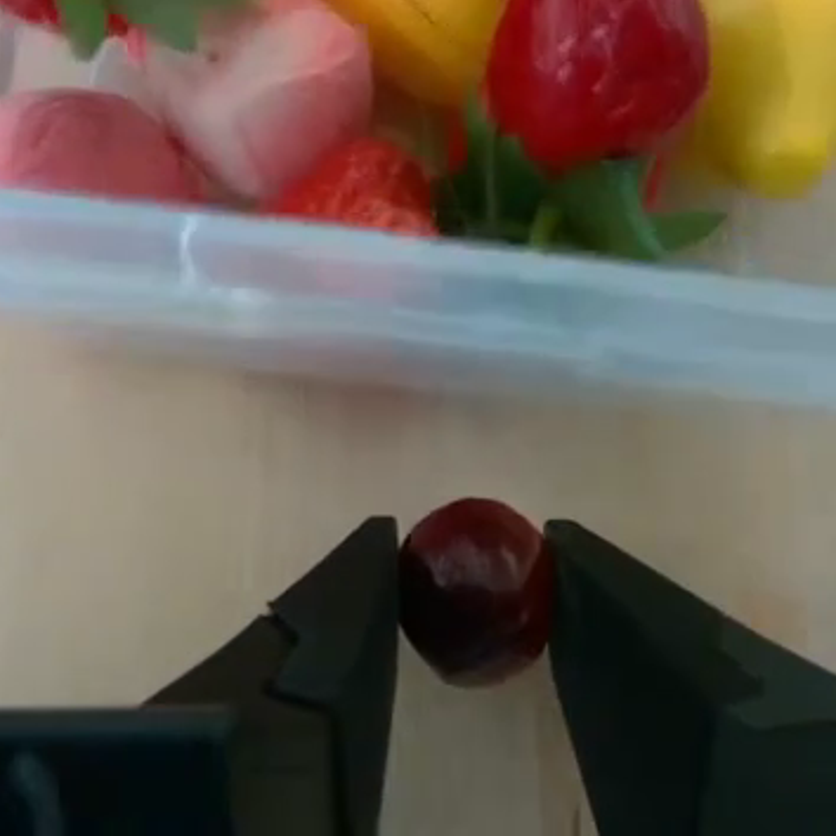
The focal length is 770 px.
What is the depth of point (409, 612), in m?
0.100
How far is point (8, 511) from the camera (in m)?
0.117
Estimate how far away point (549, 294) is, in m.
0.061
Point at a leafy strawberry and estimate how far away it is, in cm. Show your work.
Location: (598, 46)
Edges: (485, 77), (707, 77)
Size in pixels = 707 - 485 = 222 px
Real size ≈ 2.5 cm
Depth = focal length * real size / size in pixels = 770 * 2.5 / 222 = 8.7 cm
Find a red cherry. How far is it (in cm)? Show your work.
Location: (473, 556)
Edges: (477, 499), (477, 686)
Size in pixels = 686 - 499 = 187 px
Real size ≈ 2.4 cm
Depth = focal length * real size / size in pixels = 770 * 2.4 / 187 = 9.9 cm
